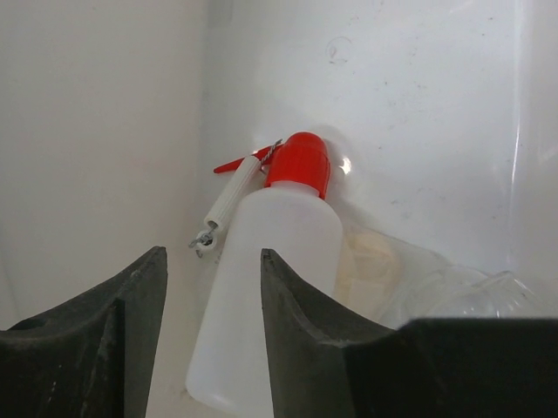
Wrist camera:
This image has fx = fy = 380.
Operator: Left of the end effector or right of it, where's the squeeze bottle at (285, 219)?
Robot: Right
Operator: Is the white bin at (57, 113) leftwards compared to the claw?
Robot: Yes
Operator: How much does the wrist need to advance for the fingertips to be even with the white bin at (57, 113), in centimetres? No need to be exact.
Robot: 4 centimetres
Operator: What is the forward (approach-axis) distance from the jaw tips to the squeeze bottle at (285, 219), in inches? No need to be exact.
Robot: 1 inch
